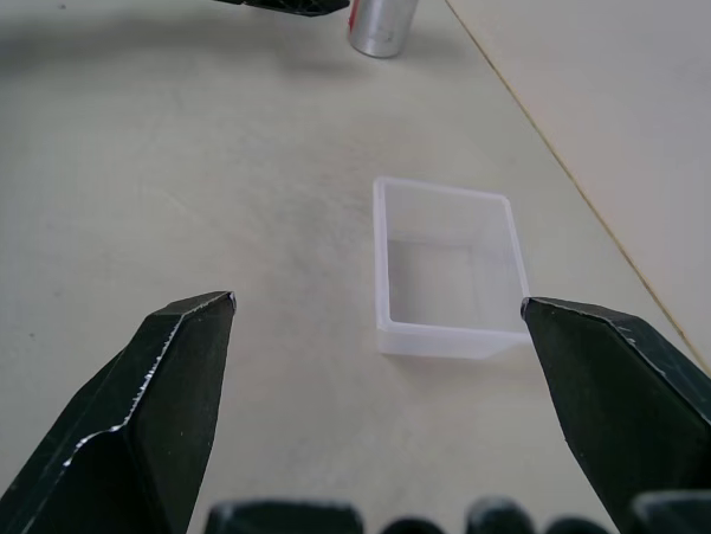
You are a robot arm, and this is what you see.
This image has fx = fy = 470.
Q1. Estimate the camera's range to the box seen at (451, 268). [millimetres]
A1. 271 millimetres.

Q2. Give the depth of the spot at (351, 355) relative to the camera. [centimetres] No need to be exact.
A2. 23 centimetres.

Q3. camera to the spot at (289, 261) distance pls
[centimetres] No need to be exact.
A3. 25 centimetres.

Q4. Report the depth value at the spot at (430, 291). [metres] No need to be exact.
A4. 0.26 metres.

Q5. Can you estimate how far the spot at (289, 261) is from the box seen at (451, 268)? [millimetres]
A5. 94 millimetres.

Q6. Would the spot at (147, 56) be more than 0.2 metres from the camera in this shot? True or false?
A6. True.

